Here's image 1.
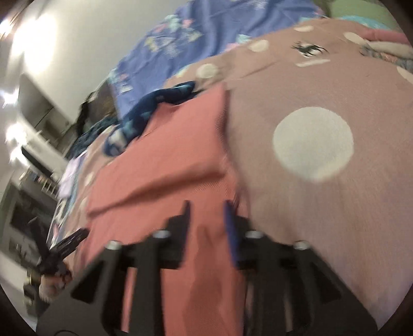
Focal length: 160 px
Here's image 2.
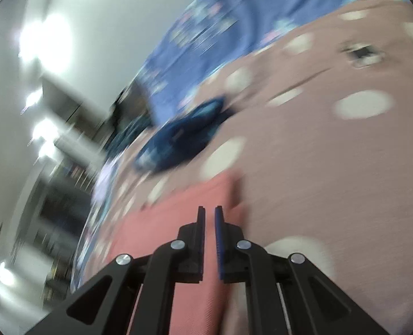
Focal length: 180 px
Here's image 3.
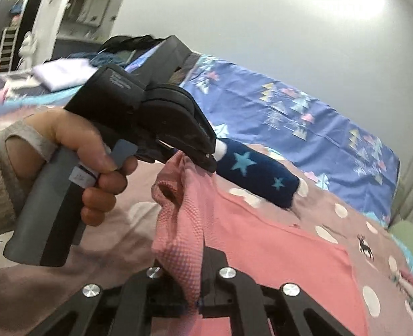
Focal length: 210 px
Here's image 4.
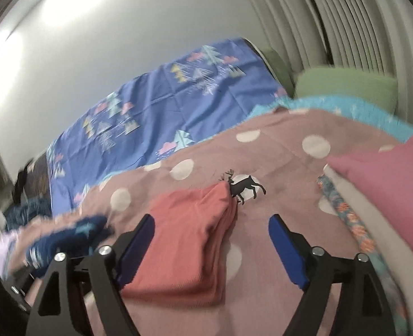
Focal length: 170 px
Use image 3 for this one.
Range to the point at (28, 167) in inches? 3.8 inches.
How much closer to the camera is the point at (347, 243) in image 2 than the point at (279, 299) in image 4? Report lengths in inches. 1.0 inches.
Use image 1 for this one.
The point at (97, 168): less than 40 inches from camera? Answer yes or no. Yes.
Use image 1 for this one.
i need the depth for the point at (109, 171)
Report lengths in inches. 13.0 inches.
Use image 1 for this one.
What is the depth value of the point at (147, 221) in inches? 6.5 inches.
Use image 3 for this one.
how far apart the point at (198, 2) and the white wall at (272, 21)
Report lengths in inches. 22.7 inches.
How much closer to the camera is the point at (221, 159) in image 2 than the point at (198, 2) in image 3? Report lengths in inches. 37.4 inches.
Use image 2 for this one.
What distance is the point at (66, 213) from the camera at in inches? 133.3 inches.
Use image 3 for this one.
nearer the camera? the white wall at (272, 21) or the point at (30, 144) The point at (30, 144).
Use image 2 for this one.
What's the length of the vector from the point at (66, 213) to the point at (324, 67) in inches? 205.9 inches.
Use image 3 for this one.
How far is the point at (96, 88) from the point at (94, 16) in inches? 158.6 inches.
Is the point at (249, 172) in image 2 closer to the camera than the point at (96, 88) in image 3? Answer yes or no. No.
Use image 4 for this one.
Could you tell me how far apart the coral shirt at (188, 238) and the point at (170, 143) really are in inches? 25.5 inches.
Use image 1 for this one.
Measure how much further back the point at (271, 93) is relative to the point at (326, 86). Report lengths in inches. 1.7 inches.
